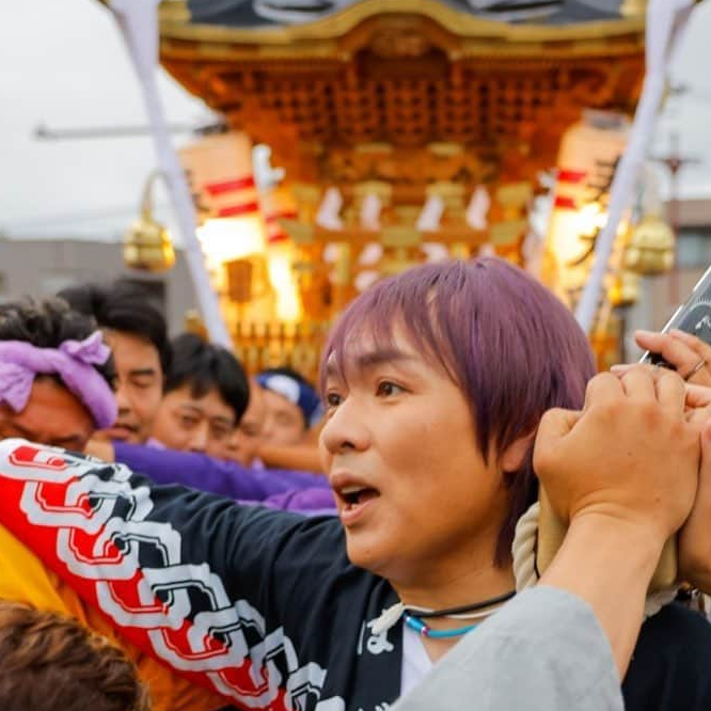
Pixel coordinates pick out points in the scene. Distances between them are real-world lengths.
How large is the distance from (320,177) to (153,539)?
7.58 meters

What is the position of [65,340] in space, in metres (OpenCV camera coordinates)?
(-0.54, -0.03, 2.10)

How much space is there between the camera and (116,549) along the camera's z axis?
1499 millimetres

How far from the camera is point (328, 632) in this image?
1.41 m

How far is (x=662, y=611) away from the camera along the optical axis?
1.20 m

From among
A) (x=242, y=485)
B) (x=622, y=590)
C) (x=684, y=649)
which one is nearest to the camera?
(x=622, y=590)

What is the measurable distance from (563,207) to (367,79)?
1.74 metres

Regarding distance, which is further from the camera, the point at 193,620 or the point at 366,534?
the point at 193,620

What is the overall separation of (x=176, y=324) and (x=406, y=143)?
69.4ft

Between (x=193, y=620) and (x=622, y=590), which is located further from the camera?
(x=193, y=620)

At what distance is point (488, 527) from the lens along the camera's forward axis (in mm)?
1302

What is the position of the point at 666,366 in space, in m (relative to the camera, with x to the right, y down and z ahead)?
(0.31, 0.01, 1.11)

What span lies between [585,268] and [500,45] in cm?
170

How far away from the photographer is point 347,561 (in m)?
1.44

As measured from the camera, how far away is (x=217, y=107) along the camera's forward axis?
29.0 feet

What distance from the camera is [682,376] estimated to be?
1098mm

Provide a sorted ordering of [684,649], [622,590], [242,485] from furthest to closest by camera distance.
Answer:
[242,485] > [684,649] > [622,590]

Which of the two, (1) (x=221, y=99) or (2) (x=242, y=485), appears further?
(1) (x=221, y=99)

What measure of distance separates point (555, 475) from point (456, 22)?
714cm

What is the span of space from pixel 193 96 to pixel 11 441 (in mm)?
7443

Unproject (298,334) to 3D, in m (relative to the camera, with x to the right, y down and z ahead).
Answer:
(-0.43, -0.16, 8.45)

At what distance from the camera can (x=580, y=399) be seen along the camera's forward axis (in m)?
1.29

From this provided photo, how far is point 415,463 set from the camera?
123cm
